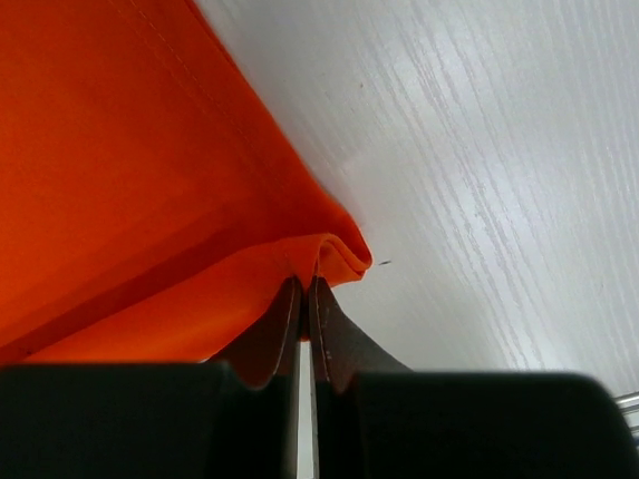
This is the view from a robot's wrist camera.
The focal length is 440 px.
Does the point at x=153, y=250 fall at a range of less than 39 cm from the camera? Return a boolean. true
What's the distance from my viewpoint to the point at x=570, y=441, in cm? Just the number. 2.9
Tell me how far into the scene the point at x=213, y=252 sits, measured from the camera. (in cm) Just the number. 17.9
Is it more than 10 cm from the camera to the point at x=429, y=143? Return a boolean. true
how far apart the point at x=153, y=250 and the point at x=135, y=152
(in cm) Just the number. 4.4
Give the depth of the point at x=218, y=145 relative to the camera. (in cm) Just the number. 15.1
